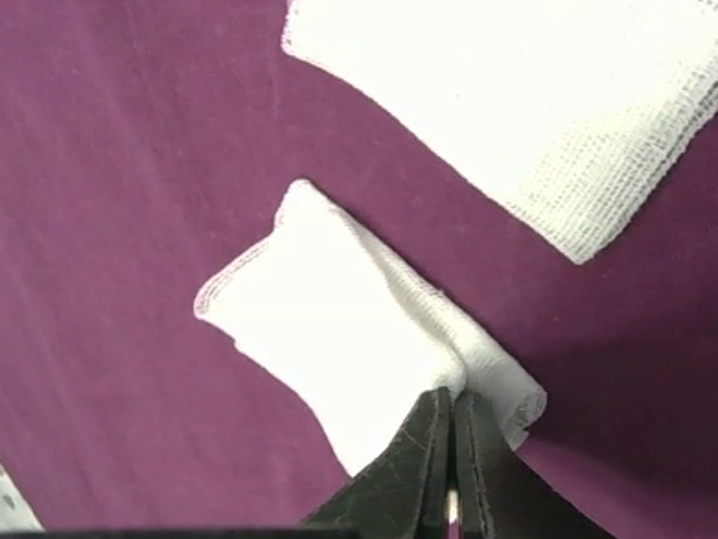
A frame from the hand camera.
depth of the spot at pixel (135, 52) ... 17 centimetres
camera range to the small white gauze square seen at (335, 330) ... 16 centimetres
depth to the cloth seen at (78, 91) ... 19 centimetres
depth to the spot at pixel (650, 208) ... 10 centimetres
